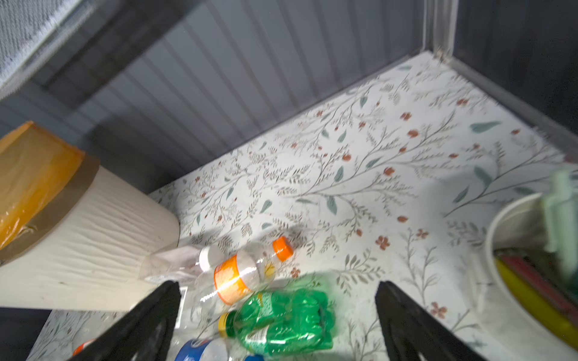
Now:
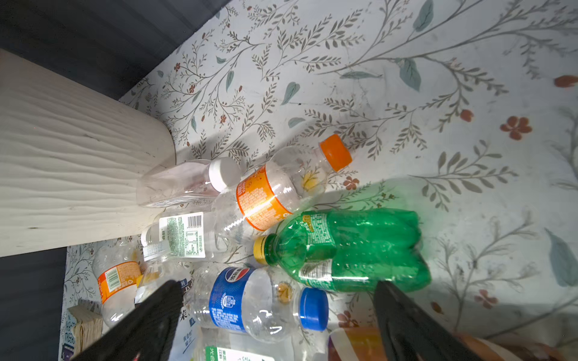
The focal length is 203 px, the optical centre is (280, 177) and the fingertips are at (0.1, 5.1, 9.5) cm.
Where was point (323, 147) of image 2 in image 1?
[274, 244]
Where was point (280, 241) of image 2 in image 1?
[239, 315]
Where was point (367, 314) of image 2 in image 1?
out of view
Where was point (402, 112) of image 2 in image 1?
[327, 226]
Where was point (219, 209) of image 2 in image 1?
[199, 284]
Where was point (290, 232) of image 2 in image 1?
[247, 306]
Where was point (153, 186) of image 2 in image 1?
[154, 264]
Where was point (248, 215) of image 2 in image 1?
[220, 289]
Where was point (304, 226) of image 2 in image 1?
[257, 302]
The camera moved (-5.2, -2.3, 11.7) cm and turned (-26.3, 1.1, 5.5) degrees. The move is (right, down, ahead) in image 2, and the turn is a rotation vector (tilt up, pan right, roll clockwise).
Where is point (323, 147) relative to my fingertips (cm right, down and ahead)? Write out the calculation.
Same point in image 1: (274, 244)
Lens distortion: small
With the camera's turn undone = (274, 244) rotated by (26.3, -1.1, -5.5) degrees = (272, 149)
Disparity in x = 272 - 323 = -51 px
Pixels from centre = 272 - 280 = -8 px
Depth = (focal length * move right - pixels from centre * move ahead) / disparity = (203 * (-5.2) - (-8) * 11.7) / (-51) = (-1055.6 - (-93.6)) / (-51) = -962 / (-51) = 18.9 cm
Right of the camera: about 4.1 cm
Down from the camera: about -2.5 cm
Offset = (right, down, depth) - fingertips = (4.1, -2.5, 18.9) - (0.1, 5.1, 9.5) = (4.0, -7.6, 9.4) cm
Would the fingertips close on that exact spot? no
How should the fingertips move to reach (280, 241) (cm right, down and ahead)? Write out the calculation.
Same point in image 1: (239, 315)
Lens distortion: small, but non-square pixels can throw off triangulation
Depth by eye: about 21.6 cm
Right of the camera: about 0.0 cm
Down from the camera: about 6.4 cm
Offset = (right, down, depth) - fingertips = (0.0, 6.4, 21.6) - (0.1, 5.1, 9.5) = (-0.1, 1.3, 12.1) cm
Would the fingertips close on that exact spot? no
